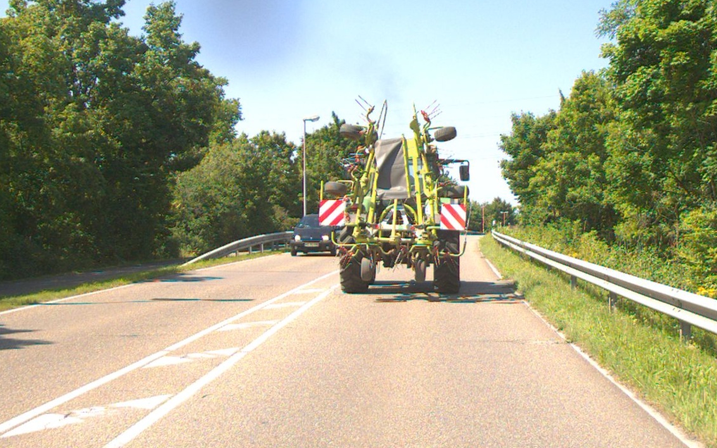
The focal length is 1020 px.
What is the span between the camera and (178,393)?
8684 mm

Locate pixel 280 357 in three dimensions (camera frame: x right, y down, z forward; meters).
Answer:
(-0.81, 1.33, 10.75)

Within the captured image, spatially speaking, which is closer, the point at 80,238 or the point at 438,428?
the point at 438,428

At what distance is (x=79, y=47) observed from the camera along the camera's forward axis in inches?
1475

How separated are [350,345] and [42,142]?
73.5 feet

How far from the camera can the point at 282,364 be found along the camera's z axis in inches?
405

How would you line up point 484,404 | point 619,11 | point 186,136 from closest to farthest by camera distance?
point 484,404 → point 619,11 → point 186,136

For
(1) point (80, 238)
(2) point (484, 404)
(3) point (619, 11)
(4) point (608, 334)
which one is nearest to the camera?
(2) point (484, 404)

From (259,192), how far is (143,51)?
21869 millimetres

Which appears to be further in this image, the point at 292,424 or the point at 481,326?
the point at 481,326

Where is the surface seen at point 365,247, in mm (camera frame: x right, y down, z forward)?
(127, 373, 17481)

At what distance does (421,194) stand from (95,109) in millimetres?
21420

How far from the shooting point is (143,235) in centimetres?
4179

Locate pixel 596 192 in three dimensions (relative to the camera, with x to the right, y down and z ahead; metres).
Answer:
(11.03, -1.42, 46.74)

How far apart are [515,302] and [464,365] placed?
24.0 ft

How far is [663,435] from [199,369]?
473 cm

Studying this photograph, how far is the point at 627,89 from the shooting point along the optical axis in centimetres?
2242

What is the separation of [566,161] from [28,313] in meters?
36.7

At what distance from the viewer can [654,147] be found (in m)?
22.9

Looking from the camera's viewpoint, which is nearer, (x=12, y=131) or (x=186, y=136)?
(x=12, y=131)

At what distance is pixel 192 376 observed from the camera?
9.54 m

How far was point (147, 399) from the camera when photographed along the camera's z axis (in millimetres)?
8375

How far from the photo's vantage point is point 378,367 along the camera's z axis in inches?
395
